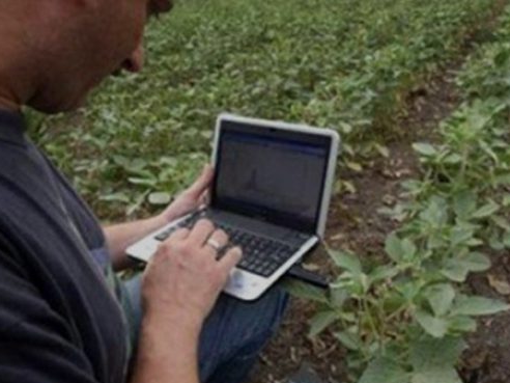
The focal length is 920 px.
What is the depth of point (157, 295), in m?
1.273
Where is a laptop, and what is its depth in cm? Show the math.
Location: (263, 197)
Endpoints: (226, 292), (307, 126)
Size in the image = √((307 − 226)² + (292 − 126)²) = 185 px
True size ≈ 31.2 cm
Depth = focal length × true size ÷ size in the image = 920 × 31.2 ÷ 185 = 155.2 cm
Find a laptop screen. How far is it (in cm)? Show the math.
Location: (271, 173)
Endpoints: (217, 154), (321, 194)
Size in the image = √((321 − 217)² + (194 − 154)²) = 111 px
True size ≈ 19.1 cm
Depth = focal length × true size ÷ size in the image = 920 × 19.1 ÷ 111 = 158.3 cm
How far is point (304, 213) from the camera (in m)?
1.542
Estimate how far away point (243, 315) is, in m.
1.505
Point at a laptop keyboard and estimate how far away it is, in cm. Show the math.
Location: (248, 243)
Endpoints: (168, 227), (286, 260)
Size in the image = √((286 − 168)² + (260 − 227)²) = 123 px
True size ≈ 20.0 cm
Depth = focal length × true size ÷ size in the image = 920 × 20.0 ÷ 123 = 149.6 cm
